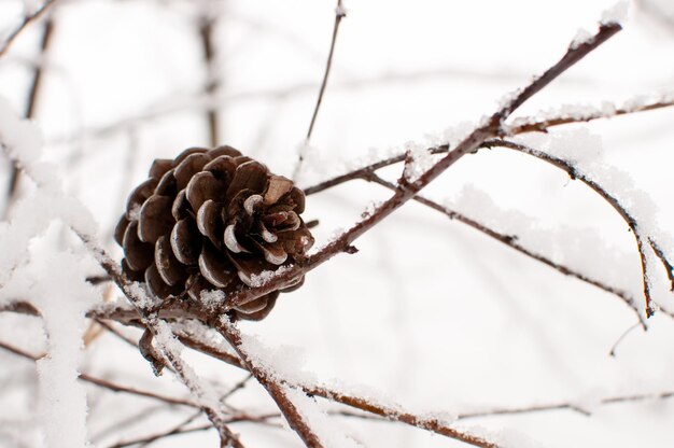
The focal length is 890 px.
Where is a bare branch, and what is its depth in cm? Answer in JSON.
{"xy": [519, 247], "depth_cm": 28.1}
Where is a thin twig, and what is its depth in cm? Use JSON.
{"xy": [430, 175], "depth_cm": 21.3}
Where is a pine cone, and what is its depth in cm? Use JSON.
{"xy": [212, 226], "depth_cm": 27.6}
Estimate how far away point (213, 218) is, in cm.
27.8
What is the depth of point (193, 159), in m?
0.290
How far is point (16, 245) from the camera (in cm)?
27.4
